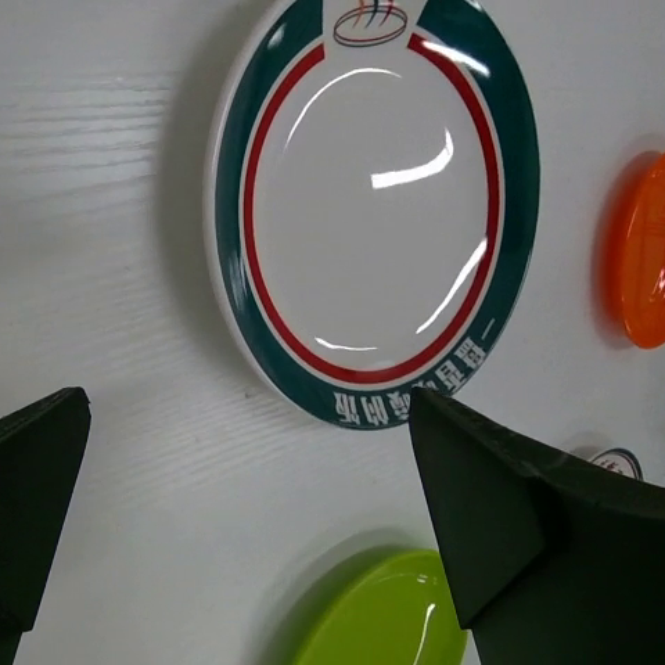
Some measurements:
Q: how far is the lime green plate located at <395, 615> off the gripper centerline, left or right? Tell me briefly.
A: Measured left/right from the fingertips, the lime green plate located at <395, 615> sits 8.2 cm right.
